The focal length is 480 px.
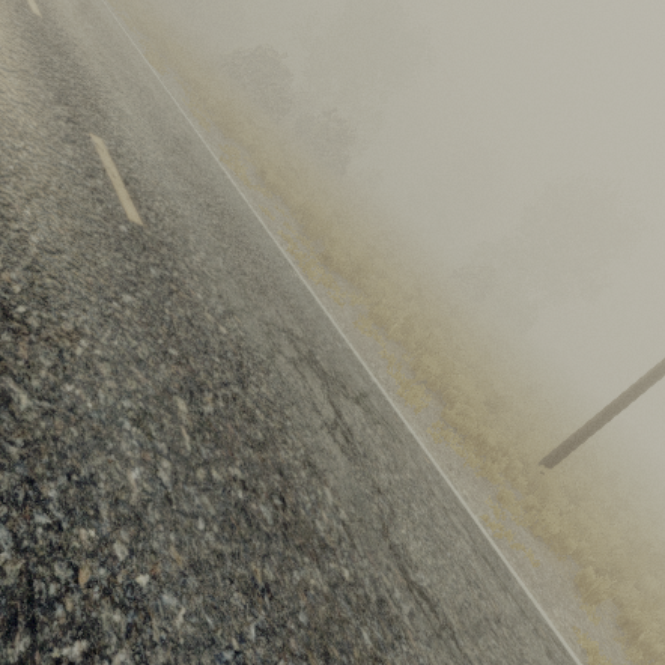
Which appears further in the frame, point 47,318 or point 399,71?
point 399,71

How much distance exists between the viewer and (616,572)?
330 inches

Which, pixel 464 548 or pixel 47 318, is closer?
pixel 47 318

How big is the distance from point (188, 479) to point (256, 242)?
20.1 feet

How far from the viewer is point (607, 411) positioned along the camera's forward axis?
945cm

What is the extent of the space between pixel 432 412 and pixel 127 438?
6575 mm

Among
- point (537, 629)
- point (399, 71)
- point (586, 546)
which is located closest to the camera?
point (537, 629)

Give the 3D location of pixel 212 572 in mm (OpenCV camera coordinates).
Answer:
(-699, 1433, 2822)

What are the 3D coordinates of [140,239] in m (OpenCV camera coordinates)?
(-2.09, -1.00, 5.67)

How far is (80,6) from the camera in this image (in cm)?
1462

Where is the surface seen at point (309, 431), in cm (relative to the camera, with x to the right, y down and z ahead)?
(-21, 101, 483)

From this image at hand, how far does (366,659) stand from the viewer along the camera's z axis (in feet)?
9.81

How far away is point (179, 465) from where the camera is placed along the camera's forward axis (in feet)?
11.0

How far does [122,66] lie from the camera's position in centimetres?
1238

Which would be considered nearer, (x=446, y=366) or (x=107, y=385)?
(x=107, y=385)

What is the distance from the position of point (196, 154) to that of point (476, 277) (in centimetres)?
2544

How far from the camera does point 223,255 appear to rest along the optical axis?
710 cm

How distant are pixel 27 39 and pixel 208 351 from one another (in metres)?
7.28

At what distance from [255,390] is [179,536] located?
1.98m

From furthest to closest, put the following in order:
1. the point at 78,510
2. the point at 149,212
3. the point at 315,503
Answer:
the point at 149,212 > the point at 315,503 > the point at 78,510

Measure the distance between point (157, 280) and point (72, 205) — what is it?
44.5 inches
